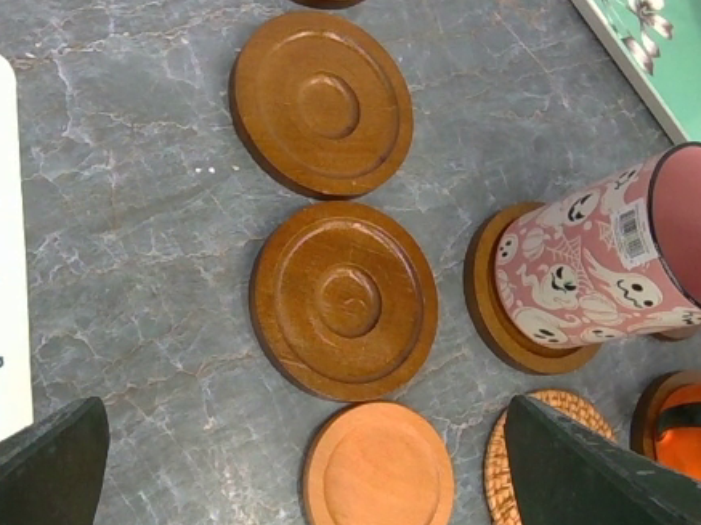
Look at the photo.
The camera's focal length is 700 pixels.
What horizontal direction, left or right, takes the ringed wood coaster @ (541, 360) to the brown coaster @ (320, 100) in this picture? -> left
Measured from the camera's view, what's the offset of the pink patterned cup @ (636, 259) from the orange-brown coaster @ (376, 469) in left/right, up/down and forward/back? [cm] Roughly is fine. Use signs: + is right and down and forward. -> (12, -11, -5)
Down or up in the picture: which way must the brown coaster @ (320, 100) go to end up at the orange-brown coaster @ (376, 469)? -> down
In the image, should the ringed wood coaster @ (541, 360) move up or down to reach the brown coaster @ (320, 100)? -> up
